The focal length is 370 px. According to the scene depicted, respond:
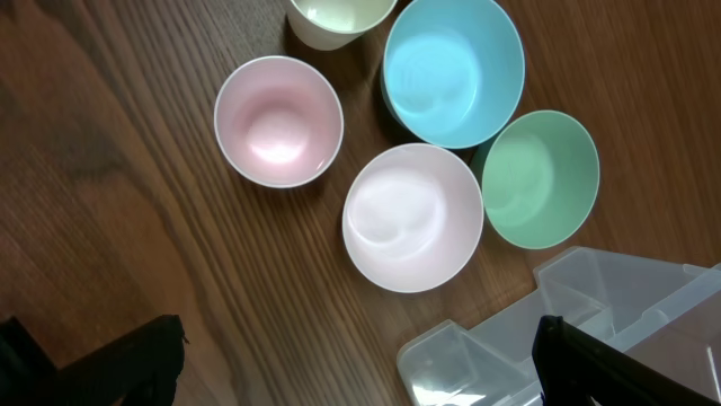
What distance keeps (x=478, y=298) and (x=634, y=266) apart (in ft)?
0.452

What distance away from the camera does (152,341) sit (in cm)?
8.2

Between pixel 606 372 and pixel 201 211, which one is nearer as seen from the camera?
pixel 606 372

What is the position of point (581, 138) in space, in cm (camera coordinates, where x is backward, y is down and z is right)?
(-32.0, -5.8, 19.5)

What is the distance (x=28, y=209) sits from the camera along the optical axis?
26.4cm

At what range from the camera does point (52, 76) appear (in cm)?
25.6

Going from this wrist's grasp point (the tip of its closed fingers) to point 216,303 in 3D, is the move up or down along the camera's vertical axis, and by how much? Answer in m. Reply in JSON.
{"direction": "down", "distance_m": 0.050}

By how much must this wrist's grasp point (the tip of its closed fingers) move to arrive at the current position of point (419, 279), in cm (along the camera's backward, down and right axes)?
(-21.2, 2.9, 5.0)

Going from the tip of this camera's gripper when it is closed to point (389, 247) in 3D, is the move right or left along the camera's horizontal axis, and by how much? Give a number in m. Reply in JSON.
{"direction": "right", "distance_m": 0.026}

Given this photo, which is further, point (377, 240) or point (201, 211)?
point (377, 240)

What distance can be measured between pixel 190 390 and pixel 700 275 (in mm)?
405

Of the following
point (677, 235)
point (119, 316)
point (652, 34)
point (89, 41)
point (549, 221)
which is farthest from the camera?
point (677, 235)

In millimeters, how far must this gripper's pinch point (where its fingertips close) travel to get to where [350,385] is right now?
286

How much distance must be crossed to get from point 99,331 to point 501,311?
1.192 feet

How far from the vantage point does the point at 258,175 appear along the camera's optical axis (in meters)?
0.269

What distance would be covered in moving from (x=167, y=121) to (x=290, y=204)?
0.113 meters

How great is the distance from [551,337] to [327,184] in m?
0.243

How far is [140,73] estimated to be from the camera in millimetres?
269

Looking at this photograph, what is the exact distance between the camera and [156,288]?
0.292 metres

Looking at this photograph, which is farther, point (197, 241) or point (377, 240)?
point (377, 240)

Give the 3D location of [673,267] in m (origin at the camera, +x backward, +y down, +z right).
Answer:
(-0.288, 0.051, 0.248)

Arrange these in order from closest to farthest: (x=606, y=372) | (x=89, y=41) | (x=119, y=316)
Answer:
1. (x=606, y=372)
2. (x=89, y=41)
3. (x=119, y=316)

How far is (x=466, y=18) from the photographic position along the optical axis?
0.299 m

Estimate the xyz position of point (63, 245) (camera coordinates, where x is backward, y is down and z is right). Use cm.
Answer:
(-27.3, 3.1, -22.4)

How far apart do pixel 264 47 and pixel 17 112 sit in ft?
0.584

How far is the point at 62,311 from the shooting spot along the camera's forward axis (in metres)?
0.279

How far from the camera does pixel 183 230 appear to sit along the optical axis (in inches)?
11.46
